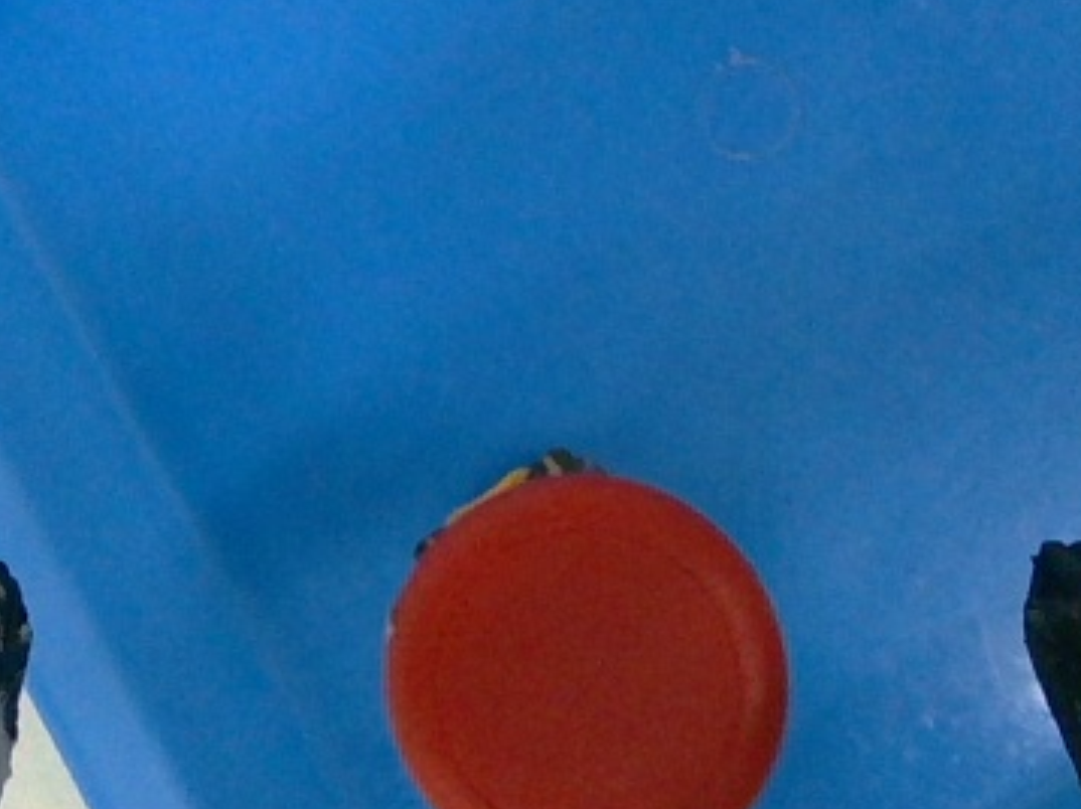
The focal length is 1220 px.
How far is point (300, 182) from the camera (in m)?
0.207
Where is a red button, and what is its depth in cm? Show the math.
Position in the image: (587, 650)
Opposite edges: (388, 680), (786, 680)
Size in the image = 786 - 388 = 398 px
True size: about 3.8 cm
Depth = focal length * true size / size in the image = 1220 * 3.8 / 398 = 11.6 cm
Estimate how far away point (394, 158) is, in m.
0.206
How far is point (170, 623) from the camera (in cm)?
18.5
